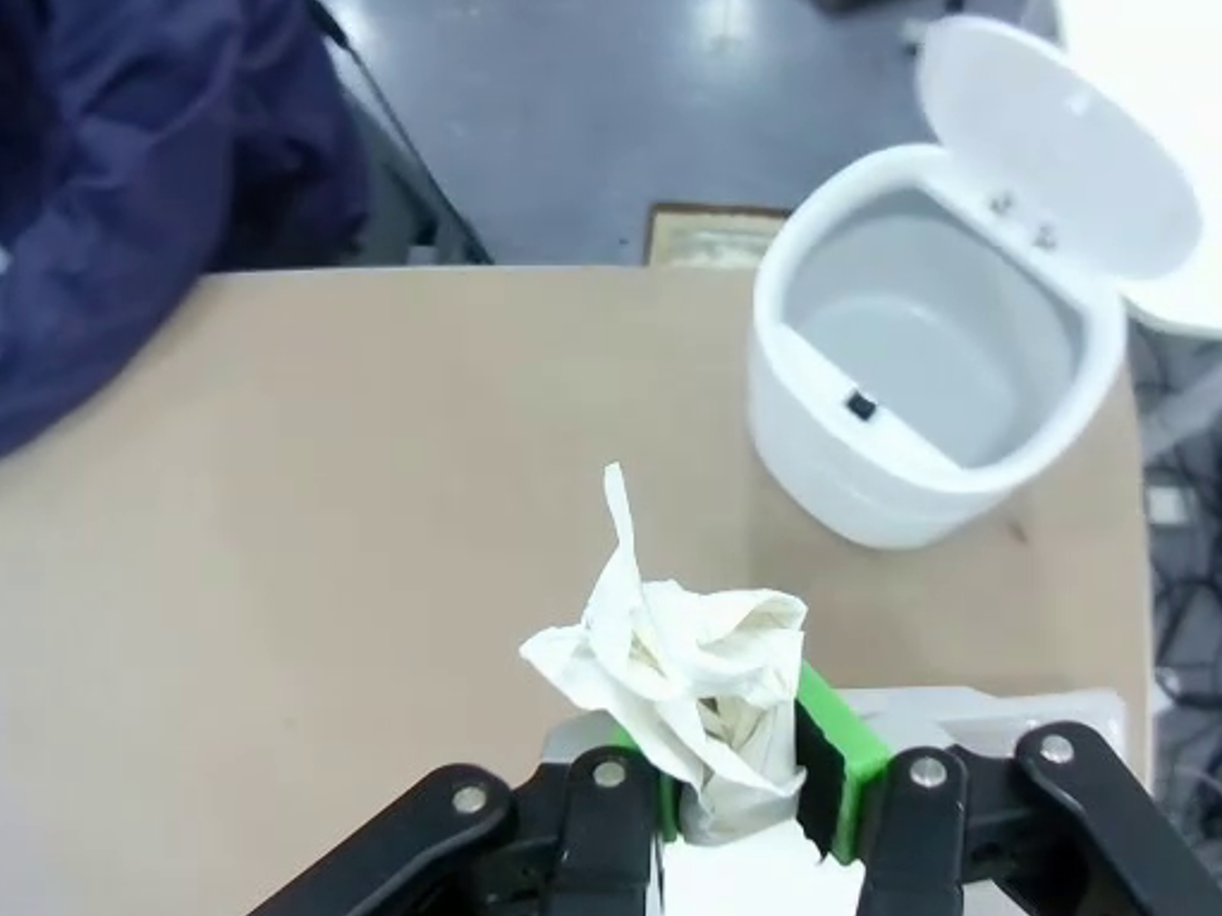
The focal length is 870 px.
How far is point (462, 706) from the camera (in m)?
0.40
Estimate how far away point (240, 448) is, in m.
0.43
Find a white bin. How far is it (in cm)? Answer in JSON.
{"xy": [938, 338], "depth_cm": 44.9}
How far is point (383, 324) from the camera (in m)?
0.45
